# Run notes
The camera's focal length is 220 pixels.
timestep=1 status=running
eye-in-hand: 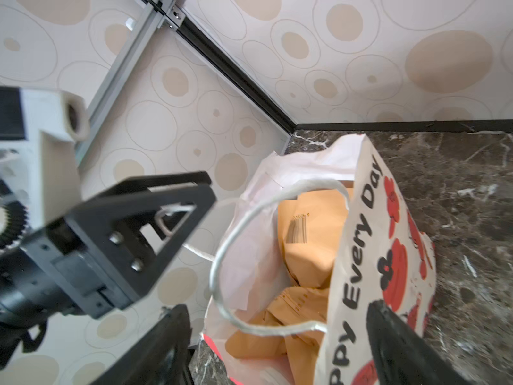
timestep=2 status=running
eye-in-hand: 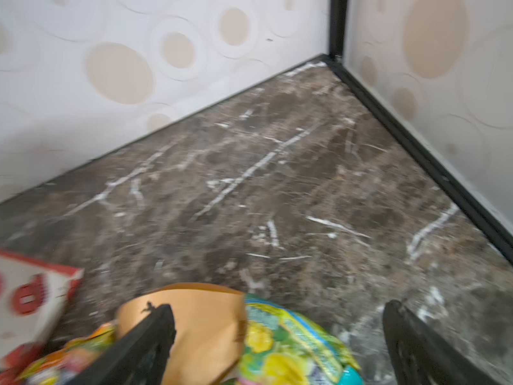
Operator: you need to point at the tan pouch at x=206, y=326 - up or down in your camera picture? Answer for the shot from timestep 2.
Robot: Down
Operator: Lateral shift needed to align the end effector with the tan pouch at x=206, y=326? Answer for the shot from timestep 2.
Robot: Left by 69 millimeters
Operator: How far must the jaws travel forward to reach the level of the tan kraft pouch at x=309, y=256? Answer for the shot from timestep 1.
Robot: Roughly 131 millimeters
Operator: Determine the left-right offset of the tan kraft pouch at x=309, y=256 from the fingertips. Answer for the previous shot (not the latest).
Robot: Right by 37 millimeters
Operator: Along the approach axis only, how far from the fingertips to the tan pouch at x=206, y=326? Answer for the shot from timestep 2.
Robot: Roughly 68 millimeters
